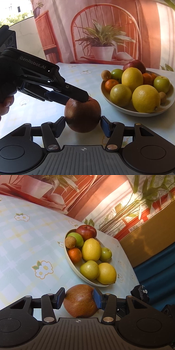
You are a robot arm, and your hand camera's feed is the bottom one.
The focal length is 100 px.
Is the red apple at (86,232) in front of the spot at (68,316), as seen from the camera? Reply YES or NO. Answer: NO
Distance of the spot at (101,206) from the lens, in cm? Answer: 49.0 centimeters
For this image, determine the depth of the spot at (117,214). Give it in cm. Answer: 55.5 centimeters
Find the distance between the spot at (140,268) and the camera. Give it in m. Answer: 0.854 meters
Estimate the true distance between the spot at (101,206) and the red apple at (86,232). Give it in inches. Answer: 12.8 inches
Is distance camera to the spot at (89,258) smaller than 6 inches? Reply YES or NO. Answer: NO
